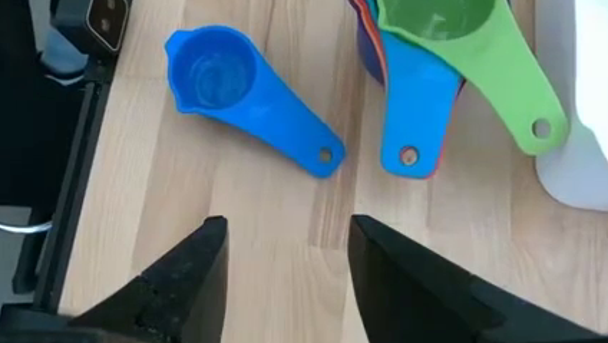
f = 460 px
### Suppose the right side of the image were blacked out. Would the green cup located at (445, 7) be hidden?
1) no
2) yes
2) yes

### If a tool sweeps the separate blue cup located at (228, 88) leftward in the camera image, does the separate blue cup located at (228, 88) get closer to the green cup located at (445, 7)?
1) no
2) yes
1) no

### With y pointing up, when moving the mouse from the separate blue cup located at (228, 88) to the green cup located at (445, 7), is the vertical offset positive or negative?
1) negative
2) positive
2) positive

